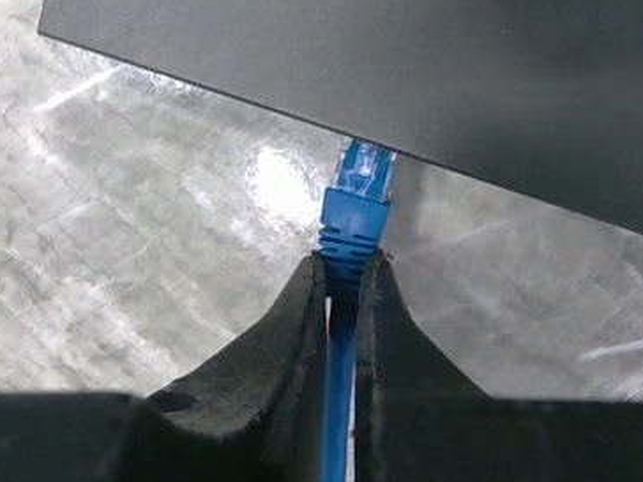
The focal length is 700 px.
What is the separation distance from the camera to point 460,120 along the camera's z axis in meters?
0.127

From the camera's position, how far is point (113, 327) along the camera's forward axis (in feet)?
0.592

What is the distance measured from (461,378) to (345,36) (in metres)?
0.071

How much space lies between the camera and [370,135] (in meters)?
0.132

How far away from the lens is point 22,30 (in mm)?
172

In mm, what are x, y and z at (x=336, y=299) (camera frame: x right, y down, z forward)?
(3, 10, 123)

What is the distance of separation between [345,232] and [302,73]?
33 mm

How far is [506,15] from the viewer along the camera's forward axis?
0.397 feet

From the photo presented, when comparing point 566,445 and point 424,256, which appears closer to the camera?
point 566,445

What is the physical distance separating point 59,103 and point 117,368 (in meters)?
0.068

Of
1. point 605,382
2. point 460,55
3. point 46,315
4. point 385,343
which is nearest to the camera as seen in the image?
point 385,343

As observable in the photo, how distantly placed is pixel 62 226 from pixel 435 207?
0.307 feet

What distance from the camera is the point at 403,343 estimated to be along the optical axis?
98 mm

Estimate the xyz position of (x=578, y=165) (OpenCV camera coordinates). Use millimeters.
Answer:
(47, -14, 124)

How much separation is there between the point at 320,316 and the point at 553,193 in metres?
0.050

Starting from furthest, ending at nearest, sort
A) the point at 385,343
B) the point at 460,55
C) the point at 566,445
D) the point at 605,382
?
1. the point at 605,382
2. the point at 460,55
3. the point at 385,343
4. the point at 566,445

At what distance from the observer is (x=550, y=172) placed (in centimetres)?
12.6

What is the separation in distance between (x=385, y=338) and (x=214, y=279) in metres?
0.080

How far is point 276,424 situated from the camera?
2.74 inches

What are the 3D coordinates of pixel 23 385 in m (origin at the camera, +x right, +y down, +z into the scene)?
(-0.077, 0.038, 0.190)

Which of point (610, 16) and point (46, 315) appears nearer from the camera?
point (610, 16)

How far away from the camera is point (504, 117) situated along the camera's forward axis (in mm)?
125

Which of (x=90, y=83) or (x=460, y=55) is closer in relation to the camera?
(x=460, y=55)
